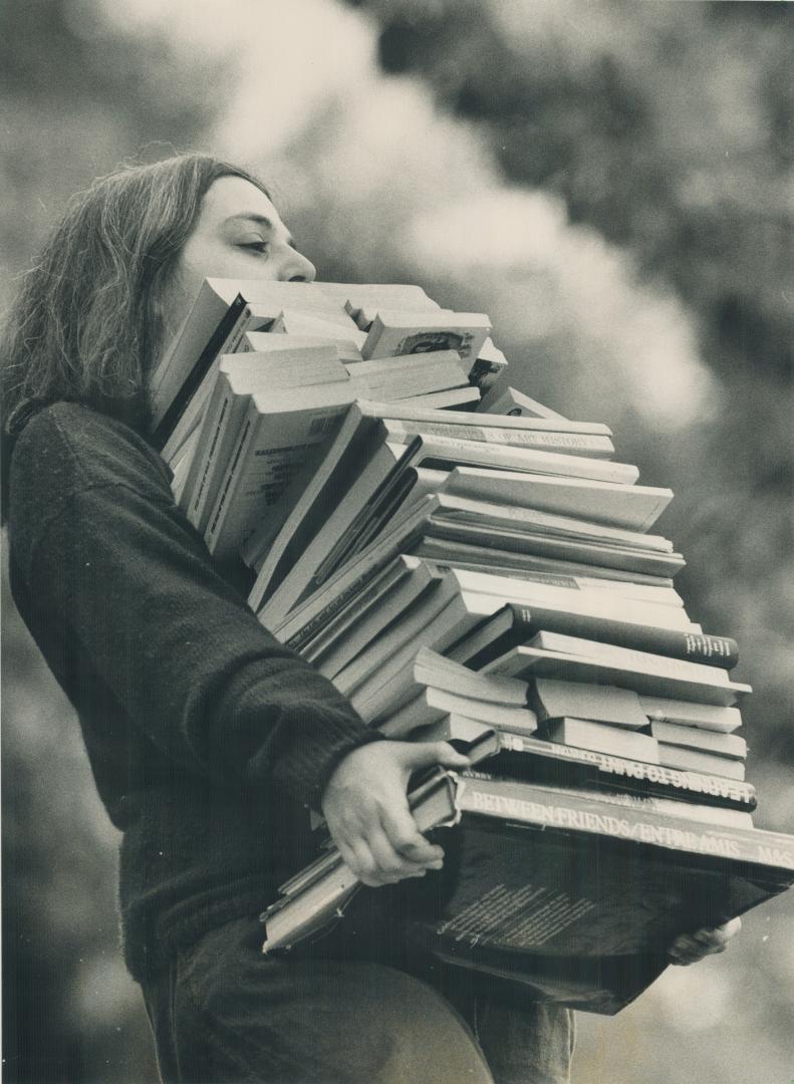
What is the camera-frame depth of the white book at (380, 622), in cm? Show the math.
Opposite edges: (429, 563), (326, 677)
Real span across the view ≈ 13.8 cm
Span in pixels = sqrt((429 - 326)^2 + (677 - 563)^2) = 154 px
Focal length ≈ 3230 px
Distance from the camera = focal length * real span / span in pixels = 3230 * 13.8 / 154 = 289.4 cm
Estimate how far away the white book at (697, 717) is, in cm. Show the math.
Opposite edges: (642, 710), (742, 721)
Real span across the view ≈ 9.0 cm
Span in pixels = sqrt((742 - 642)^2 + (721 - 710)^2) = 101 px
Distance from the camera = focal length * real span / span in pixels = 3230 * 9.0 / 101 = 287.8 cm
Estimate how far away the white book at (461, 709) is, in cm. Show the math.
Opposite edges: (380, 727), (536, 726)
Real span across the view ≈ 13.6 cm
Span in pixels = sqrt((536 - 380)^2 + (727 - 726)^2) = 156 px
Distance from the camera = focal length * real span / span in pixels = 3230 * 13.6 / 156 = 281.6 cm
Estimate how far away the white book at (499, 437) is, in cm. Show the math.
Opposite edges: (386, 431), (613, 447)
Real span across the view ≈ 21.5 cm
Span in pixels = sqrt((613 - 386)^2 + (447 - 431)^2) = 228 px
Distance from the camera = focal length * real span / span in pixels = 3230 * 21.5 / 228 = 304.6 cm
